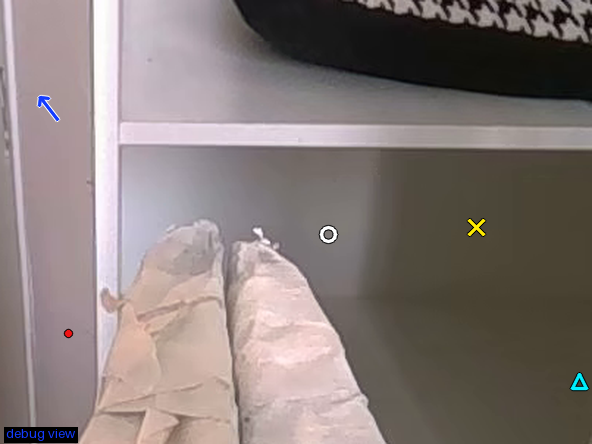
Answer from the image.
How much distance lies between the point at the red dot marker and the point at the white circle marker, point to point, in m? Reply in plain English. 0.7 m or so.
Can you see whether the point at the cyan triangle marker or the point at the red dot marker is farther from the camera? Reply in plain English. The farther one is the point at the cyan triangle marker.
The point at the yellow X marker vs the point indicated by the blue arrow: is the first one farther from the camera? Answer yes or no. Yes
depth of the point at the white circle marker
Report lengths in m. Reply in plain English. That's 1.3 m.
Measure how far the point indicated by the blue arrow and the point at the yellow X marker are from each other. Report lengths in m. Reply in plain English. Straight line: 0.8 m.
